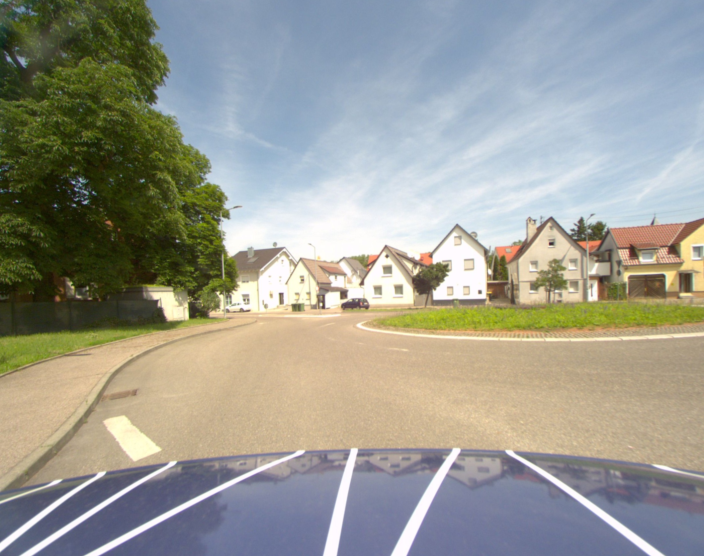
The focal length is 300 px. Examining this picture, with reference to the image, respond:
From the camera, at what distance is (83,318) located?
14978 mm

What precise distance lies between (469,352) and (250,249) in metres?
46.7

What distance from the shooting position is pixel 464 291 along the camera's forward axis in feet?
110

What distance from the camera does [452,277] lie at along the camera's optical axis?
34170 mm

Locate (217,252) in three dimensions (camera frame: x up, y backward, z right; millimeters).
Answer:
(1974, -24040, -10535)

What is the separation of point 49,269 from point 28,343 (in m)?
3.90

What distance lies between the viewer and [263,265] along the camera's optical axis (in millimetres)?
44547

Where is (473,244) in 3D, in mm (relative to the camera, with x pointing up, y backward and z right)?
(3635, -33369, 13336)

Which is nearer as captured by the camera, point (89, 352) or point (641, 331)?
point (641, 331)

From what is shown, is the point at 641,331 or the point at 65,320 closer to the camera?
the point at 641,331

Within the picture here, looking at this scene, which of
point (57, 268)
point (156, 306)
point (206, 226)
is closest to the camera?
point (57, 268)

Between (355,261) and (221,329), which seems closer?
(221,329)

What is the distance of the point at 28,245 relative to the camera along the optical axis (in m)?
12.6

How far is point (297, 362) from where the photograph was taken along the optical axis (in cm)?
745

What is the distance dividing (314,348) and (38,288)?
1399 centimetres

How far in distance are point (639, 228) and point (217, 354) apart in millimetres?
41426

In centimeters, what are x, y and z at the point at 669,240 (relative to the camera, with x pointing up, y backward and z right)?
(363, -2972, 3125)

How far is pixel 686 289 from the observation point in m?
28.5

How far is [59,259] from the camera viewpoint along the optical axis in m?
14.3

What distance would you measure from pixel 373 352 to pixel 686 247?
37600mm

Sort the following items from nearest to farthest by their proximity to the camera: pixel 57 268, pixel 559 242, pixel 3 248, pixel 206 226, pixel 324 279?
1. pixel 3 248
2. pixel 57 268
3. pixel 206 226
4. pixel 559 242
5. pixel 324 279

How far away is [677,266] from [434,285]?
23.1m

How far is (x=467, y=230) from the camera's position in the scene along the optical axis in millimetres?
33620
